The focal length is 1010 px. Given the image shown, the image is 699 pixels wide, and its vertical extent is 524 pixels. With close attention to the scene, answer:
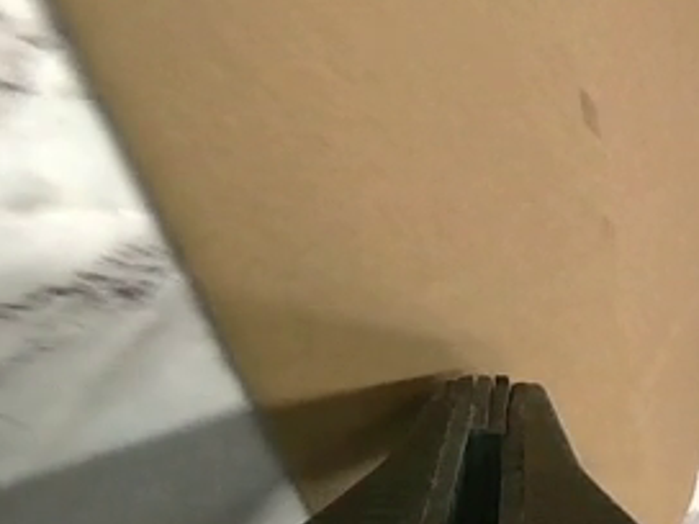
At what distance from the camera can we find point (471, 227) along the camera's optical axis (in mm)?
167

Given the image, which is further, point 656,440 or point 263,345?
point 656,440

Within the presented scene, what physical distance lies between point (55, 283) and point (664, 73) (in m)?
0.166

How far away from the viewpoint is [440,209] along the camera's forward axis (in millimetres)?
159

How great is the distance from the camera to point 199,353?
0.128 m

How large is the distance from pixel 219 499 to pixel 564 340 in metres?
0.091

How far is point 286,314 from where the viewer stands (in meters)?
0.138

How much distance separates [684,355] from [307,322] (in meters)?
0.170

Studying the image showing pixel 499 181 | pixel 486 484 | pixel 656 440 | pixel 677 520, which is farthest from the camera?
pixel 677 520

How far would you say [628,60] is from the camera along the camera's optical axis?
0.699ft

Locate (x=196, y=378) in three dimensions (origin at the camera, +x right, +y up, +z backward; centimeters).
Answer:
(-1.8, -1.4, -12.8)

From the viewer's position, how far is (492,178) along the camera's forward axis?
171 millimetres

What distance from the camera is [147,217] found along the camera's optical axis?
0.118 meters

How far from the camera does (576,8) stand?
0.617ft

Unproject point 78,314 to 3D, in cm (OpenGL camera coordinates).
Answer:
(-2.8, -0.6, -11.3)

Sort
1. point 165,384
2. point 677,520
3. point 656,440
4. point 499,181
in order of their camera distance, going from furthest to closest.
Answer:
point 677,520 > point 656,440 > point 499,181 > point 165,384

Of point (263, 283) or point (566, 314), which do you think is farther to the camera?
point (566, 314)

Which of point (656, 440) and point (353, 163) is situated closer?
point (353, 163)

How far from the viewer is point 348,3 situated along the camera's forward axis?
13.4 centimetres

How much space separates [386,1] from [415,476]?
0.227ft

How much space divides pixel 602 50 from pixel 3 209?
5.26 inches

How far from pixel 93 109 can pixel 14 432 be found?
3.4cm

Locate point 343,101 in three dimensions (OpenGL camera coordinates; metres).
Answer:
(0.000, 0.021, -0.137)
